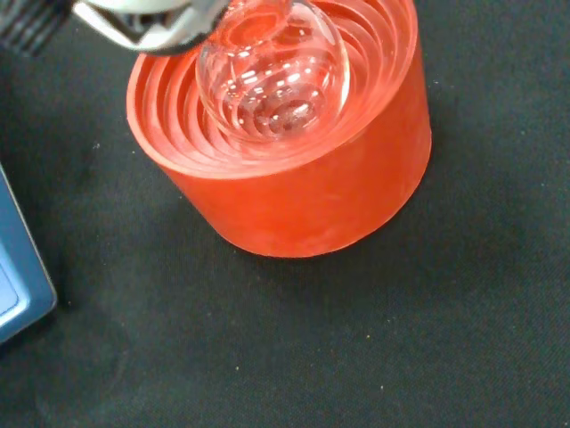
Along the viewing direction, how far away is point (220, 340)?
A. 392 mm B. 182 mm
B. 182 mm
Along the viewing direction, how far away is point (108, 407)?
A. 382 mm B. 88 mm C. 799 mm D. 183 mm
D. 183 mm
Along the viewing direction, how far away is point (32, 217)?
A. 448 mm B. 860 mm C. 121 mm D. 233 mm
D. 233 mm
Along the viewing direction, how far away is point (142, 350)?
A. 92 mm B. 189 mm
B. 189 mm
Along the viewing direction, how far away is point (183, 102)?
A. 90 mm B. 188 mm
B. 188 mm
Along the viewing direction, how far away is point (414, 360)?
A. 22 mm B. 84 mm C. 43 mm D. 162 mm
D. 162 mm
